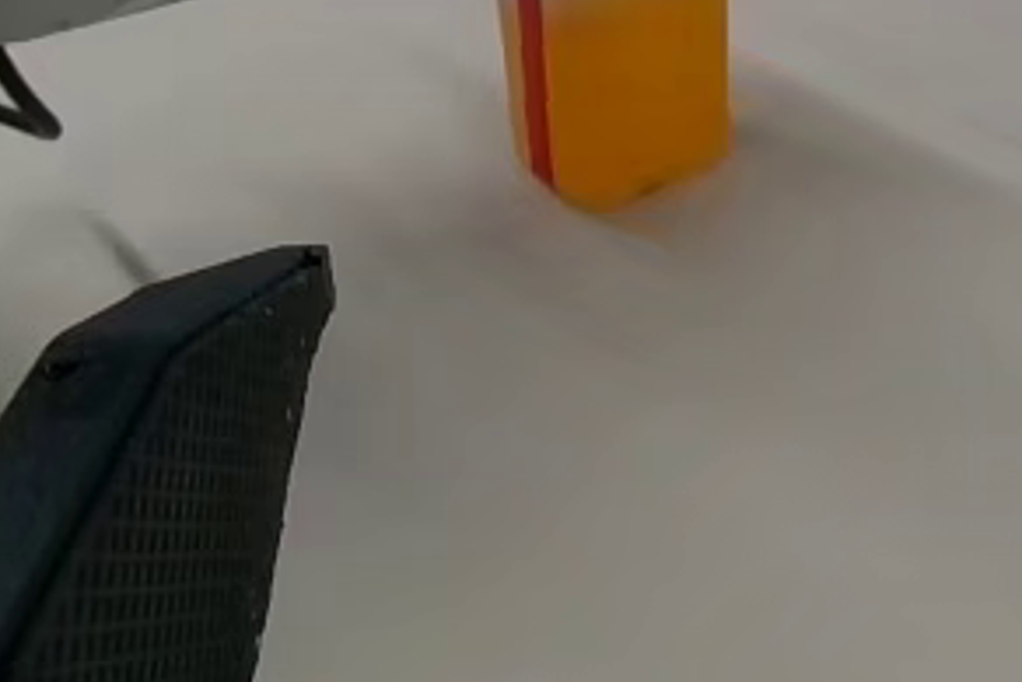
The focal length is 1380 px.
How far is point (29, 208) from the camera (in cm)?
39.5
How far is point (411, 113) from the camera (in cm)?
43.2
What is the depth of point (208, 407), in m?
0.078
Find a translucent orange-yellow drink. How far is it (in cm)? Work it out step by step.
Position in the image: (614, 33)
Edge pixels: (510, 76), (727, 70)
Apparent size = sqrt((727 - 510)^2 + (76 - 70)^2) = 217 px
True size ≈ 6.2 cm
Distance = focal length * true size / apparent size = 1380 * 6.2 / 217 = 39.4 cm
